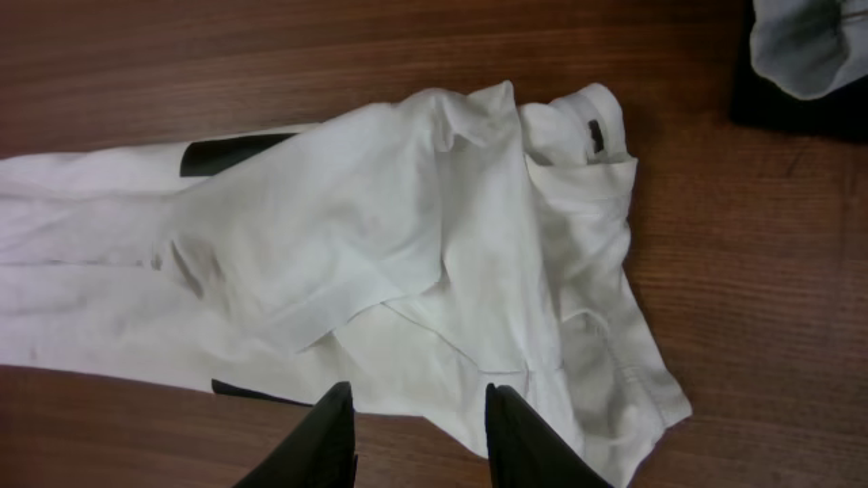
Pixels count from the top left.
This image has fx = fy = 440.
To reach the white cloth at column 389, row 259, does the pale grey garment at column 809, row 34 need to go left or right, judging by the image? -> Left
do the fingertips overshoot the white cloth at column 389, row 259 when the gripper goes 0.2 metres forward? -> Yep
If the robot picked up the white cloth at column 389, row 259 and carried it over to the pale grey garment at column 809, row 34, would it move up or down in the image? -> Up
